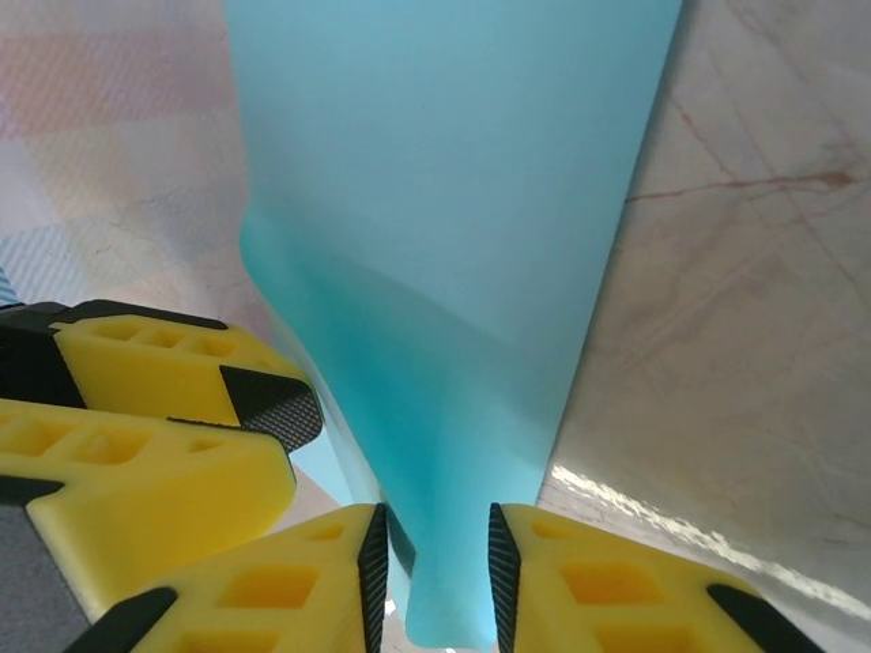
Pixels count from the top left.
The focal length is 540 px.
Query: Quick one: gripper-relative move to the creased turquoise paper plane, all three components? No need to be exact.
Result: It's 1mm to the right, 60mm up and 26mm forward.
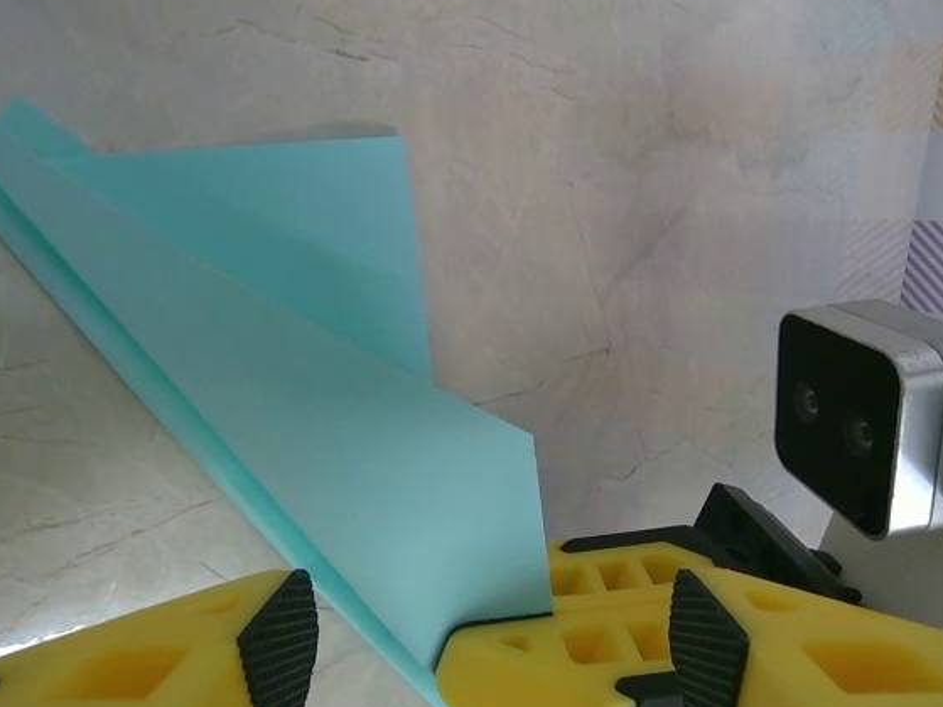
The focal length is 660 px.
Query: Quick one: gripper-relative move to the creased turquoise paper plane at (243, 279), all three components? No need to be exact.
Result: It's 45mm to the left, 31mm up and 47mm forward.
